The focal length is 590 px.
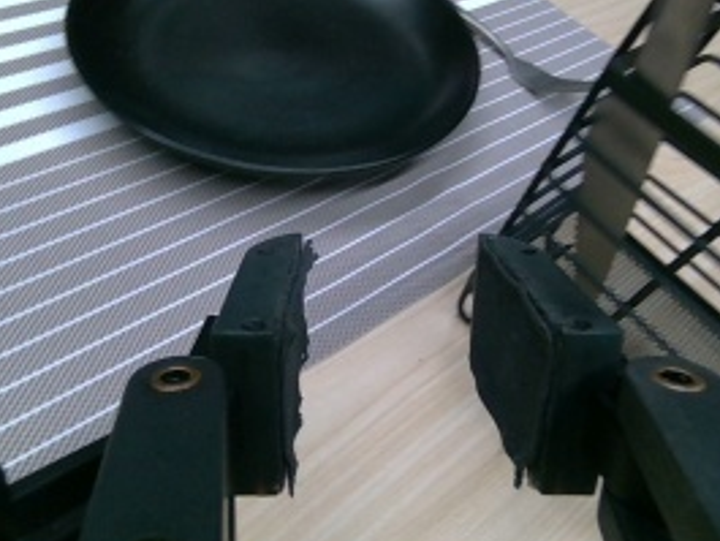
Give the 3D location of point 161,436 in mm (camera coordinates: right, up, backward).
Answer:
(-21, -17, -61)

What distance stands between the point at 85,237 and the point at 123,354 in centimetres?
5.7

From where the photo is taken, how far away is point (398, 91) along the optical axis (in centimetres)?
31.3

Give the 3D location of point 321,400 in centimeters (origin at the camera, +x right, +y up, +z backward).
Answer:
(-1.4, -4.8, -22.0)

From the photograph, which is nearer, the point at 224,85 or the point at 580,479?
the point at 580,479

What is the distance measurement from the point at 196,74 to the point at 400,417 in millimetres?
197

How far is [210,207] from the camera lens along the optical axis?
0.260 meters

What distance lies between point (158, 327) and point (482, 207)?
6.32 inches

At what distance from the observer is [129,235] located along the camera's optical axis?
0.244 meters

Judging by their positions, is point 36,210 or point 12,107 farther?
point 12,107

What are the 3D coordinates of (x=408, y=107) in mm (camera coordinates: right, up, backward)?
(25, 84, -304)

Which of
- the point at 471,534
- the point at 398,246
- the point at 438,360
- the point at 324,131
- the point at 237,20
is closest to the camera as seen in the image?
the point at 471,534

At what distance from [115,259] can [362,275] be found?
102 millimetres

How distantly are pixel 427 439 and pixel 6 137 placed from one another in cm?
22.6

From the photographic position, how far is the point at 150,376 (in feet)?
0.228

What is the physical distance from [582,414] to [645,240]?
25.3 centimetres

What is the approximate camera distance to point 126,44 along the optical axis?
0.291 meters

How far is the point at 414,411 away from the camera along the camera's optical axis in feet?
0.736

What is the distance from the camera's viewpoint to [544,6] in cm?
41.1

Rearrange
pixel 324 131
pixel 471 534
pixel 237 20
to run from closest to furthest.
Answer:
pixel 471 534, pixel 324 131, pixel 237 20

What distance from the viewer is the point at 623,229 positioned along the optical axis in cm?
17.9

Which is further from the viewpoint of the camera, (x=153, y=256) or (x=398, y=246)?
(x=398, y=246)

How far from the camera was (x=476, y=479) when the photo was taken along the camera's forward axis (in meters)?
0.215
